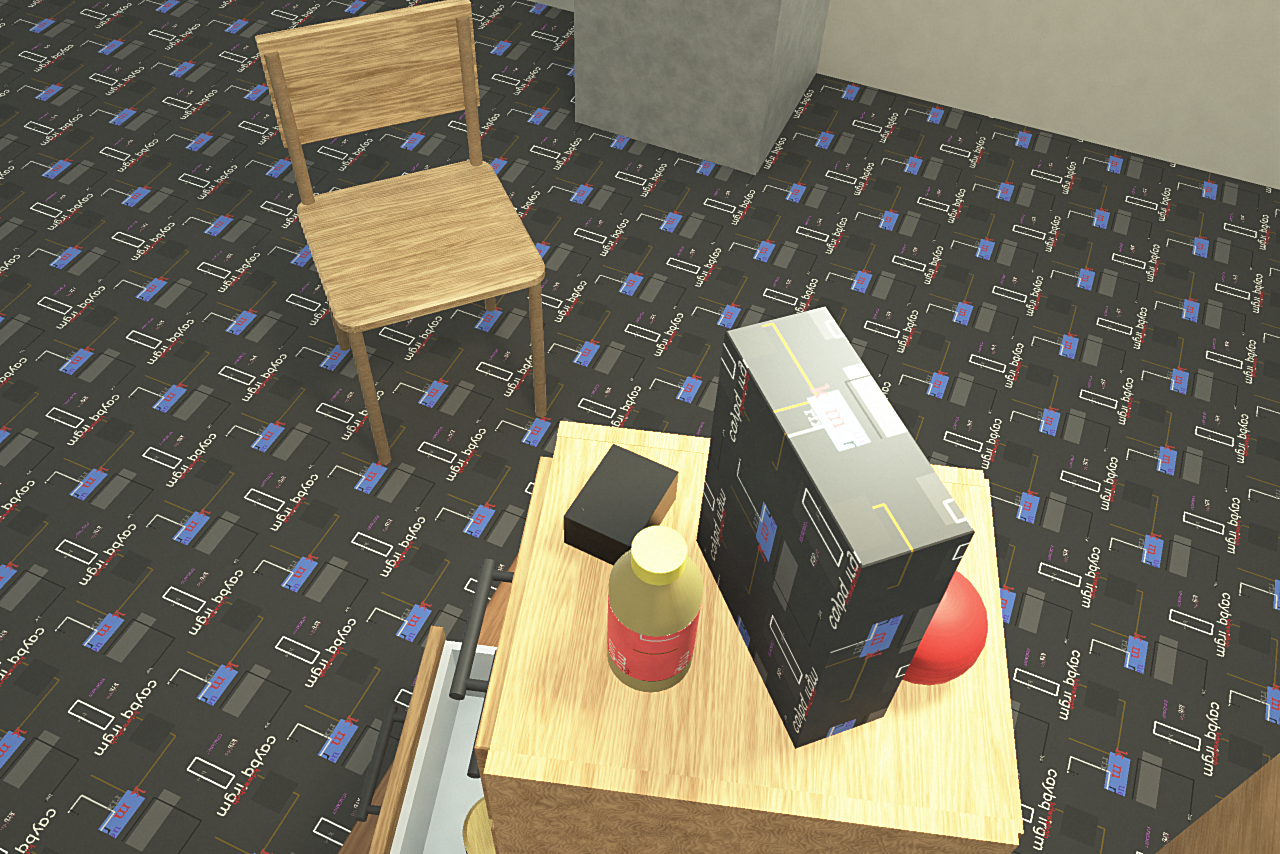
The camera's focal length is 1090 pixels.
**What is the Euclidean distance between the box located at (822, 524) and the bottle located at (653, 611)?**
0.4 feet

**If I'm looking through this camera, how far away is the bottle located at (653, 611)?**
2.0 feet

**How far away does the block located at (619, 504) sit from the point where this was shot?**
2.3 feet

**What's the spatial distance between the surface at (491, 847) and the block located at (619, 504)?**
1.2 feet

**How far from the camera would you say the box located at (822, 524) is?**
1.7 feet

